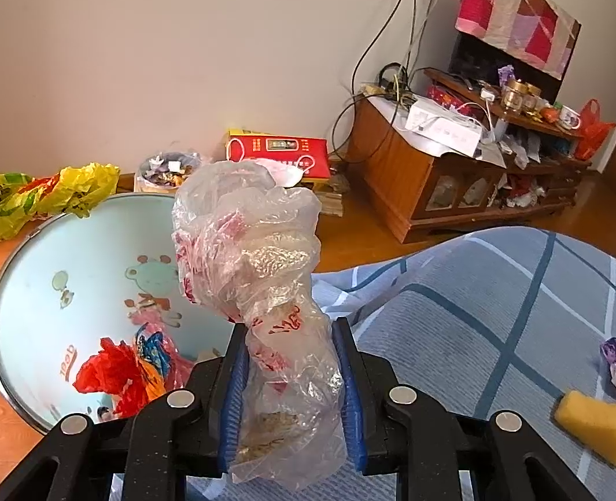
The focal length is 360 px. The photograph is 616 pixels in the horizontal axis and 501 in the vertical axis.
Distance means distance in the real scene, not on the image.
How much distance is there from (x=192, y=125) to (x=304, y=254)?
1.234 meters

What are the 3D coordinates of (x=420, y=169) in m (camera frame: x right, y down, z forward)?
(0.376, -0.266, 1.133)

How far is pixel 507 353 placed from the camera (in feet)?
0.724

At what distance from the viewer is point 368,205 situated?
4.708 feet

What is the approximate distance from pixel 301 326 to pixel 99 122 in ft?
4.149

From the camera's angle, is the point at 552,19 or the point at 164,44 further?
the point at 552,19

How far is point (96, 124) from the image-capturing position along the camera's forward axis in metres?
1.033

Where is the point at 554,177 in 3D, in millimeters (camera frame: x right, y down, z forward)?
(1314, -372, 1539)

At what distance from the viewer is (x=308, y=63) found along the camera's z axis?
1193 mm

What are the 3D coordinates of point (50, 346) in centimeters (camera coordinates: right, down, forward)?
(-22.8, 8.8, 25.1)

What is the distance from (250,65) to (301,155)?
0.376 m

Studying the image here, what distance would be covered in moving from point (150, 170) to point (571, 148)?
1.968m

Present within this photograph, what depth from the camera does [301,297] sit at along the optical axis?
11.7 centimetres

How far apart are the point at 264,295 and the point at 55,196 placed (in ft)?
0.462

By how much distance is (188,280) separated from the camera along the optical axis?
12.7 cm

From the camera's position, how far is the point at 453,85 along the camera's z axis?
1256mm

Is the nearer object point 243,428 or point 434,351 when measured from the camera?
point 243,428

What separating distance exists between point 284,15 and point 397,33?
473 mm

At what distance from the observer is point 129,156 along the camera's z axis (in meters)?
1.169

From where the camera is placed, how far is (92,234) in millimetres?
278

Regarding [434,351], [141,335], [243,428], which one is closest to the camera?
[243,428]

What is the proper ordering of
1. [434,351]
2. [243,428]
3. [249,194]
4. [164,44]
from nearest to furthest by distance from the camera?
[243,428]
[249,194]
[434,351]
[164,44]

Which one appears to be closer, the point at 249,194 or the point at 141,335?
the point at 249,194
